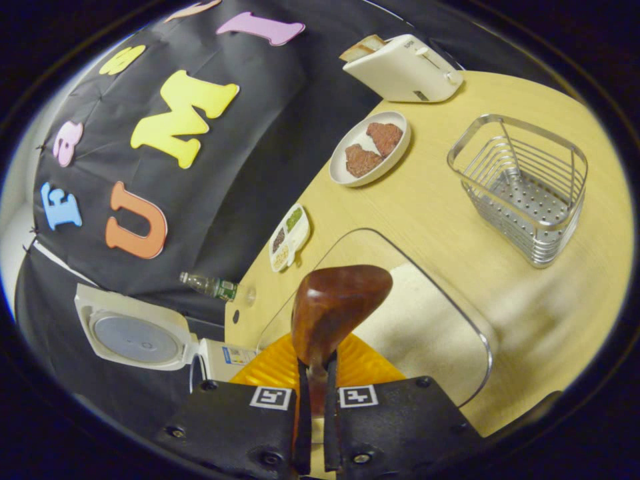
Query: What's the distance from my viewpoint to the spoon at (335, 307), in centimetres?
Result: 7.1cm
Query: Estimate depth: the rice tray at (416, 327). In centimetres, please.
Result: 19.3cm
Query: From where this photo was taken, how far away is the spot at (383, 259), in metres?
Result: 0.274m
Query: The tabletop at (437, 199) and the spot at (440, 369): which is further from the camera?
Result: the tabletop at (437, 199)
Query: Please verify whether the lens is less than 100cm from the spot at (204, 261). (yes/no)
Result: yes
